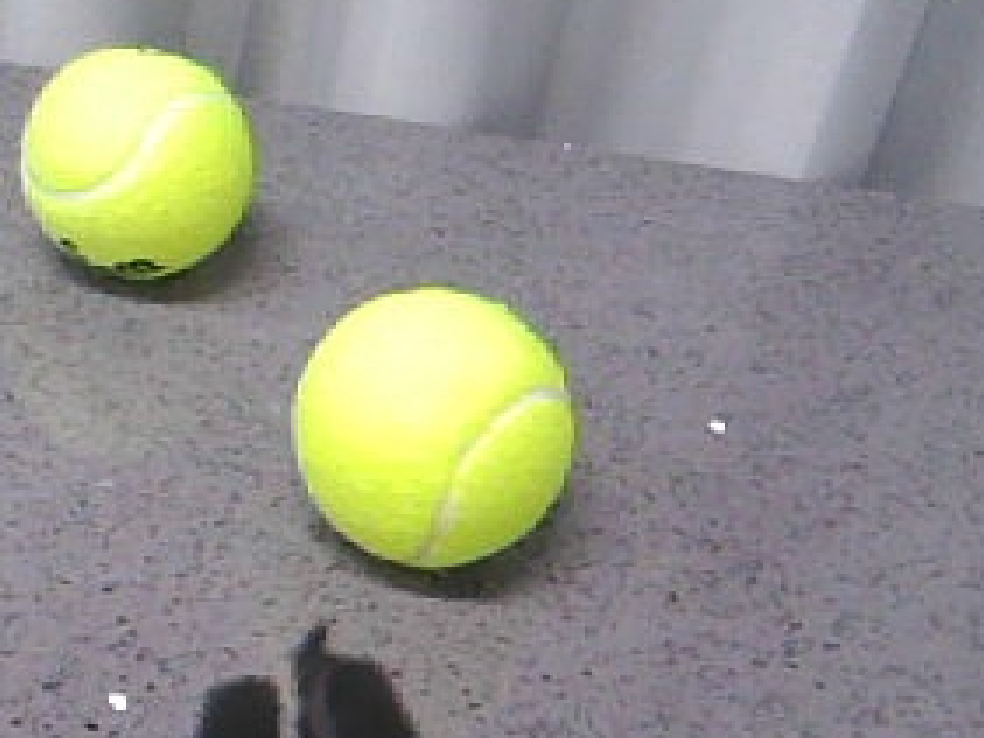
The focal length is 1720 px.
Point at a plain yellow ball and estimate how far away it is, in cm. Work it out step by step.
Position in the image: (432, 400)
Edge pixels: (434, 288), (434, 568)
Span in pixels = 568 − 288 = 280 px
Actual span ≈ 6.6 cm
Distance = focal length × actual span / span in pixels = 1720 × 6.6 / 280 = 40.5 cm
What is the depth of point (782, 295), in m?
0.56
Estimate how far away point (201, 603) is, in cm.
39.8
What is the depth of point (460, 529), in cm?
39.4
